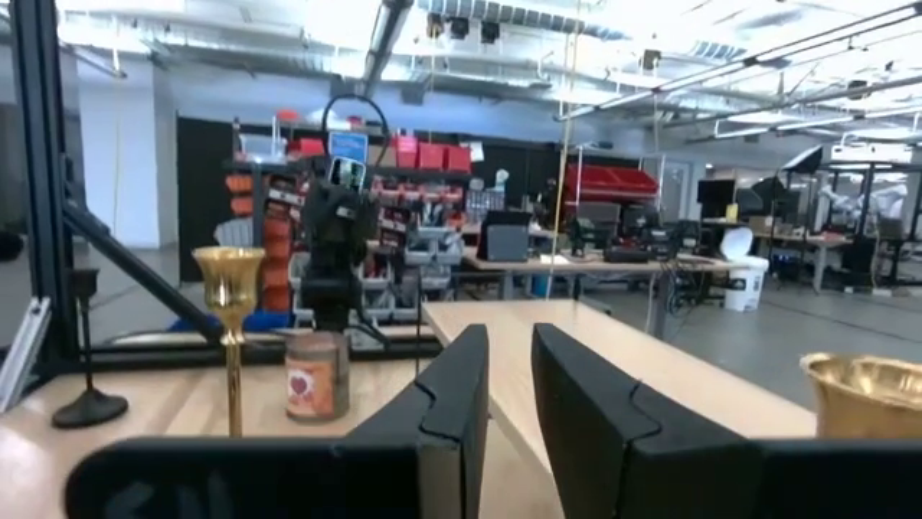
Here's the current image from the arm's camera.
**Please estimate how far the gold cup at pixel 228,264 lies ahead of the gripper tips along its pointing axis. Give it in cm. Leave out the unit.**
11.1

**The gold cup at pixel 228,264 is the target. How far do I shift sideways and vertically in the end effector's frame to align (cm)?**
12.3 to the left, then 2.3 down

